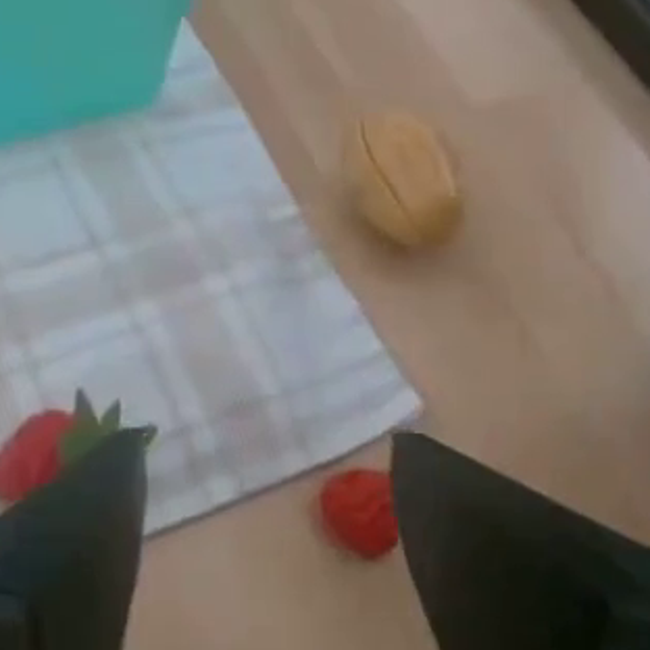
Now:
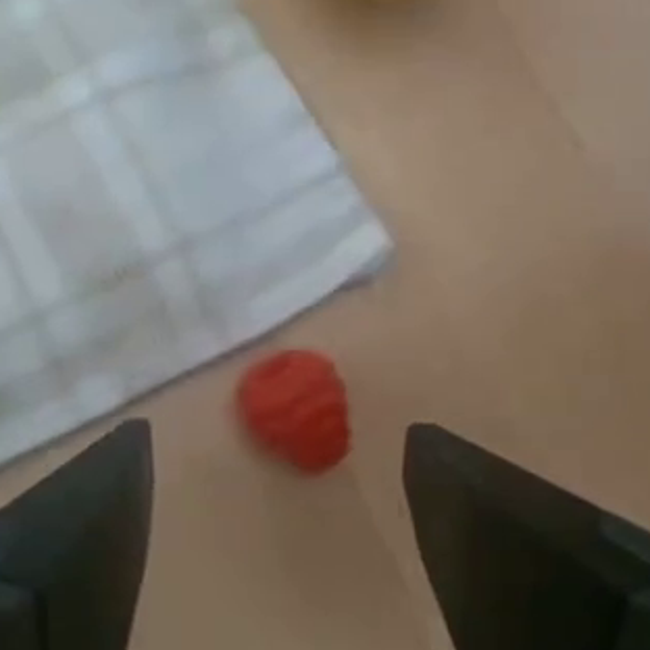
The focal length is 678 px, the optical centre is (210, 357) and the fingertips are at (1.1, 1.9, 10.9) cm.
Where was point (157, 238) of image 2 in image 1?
[269, 386]
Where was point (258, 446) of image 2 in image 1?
[331, 537]
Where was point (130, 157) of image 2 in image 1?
[252, 332]
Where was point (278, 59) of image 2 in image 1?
[344, 280]
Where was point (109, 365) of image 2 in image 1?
[229, 469]
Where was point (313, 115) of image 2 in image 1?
[367, 318]
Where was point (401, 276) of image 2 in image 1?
[429, 428]
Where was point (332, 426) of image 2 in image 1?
[388, 522]
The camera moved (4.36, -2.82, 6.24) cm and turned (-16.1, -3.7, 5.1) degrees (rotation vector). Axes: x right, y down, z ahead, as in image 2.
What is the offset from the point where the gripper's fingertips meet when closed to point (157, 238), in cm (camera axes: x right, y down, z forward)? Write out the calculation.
In image 1: (269, 386)
Lens distortion: small
With the camera's turn undone = (269, 386) rotated by (16.1, 3.7, -5.1) degrees = (310, 184)
Parallax in x = 310 − 157 = 153 px
Pixels from centre = 310 − 210 = 100 px
Depth = (focal length × move right − pixels from centre × move ahead) / parallax = (678 × 4.36 − 100 × 6.24) / 153 = (2956.08 − 624) / 153 = 2332.08 / 153 = 15.2 cm
Right of the camera = (x − centre x) × depth / focal length = (157 − 210) × 15.2 / 678 = -1.2 cm
Down from the camera = (y − centre y) × depth / focal length = (238 − 357) × 15.2 / 678 = -2.7 cm
Offset = (right, down, depth) − fingertips = (-1.2, -2.7, 15.2) − (1.1, 1.9, 10.9) = (-2.3, -4.6, 4.3) cm
Between the fingers? no
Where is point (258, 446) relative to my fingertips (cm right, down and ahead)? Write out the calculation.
In image 1: (331, 537)
Lens distortion: small
With the camera's turn undone = (331, 537) rotated by (16.1, 3.7, -5.1) degrees = (379, 331)
Parallax in x = 379 − 258 = 121 px
Pixels from centre = 379 − 210 = 169 px
Depth = (focal length × move right − pixels from centre × move ahead) / parallax = (678 × 4.36 − 169 × 6.24) / 121 = (2956.08 − 1054.56) / 121 = 1901.52 / 121 = 15.7 cm
Right of the camera = (x − centre x) × depth / focal length = (258 − 210) × 15.7 / 678 = 1.1 cm
Down from the camera = (y − centre y) × depth / focal length = (446 − 357) × 15.7 / 678 = 2.1 cm
Offset = (right, down, depth) − fingertips = (1.1, 2.1, 15.7) − (1.1, 1.9, 10.9) = (0.0, 0.2, 4.8) cm
Between the fingers? no
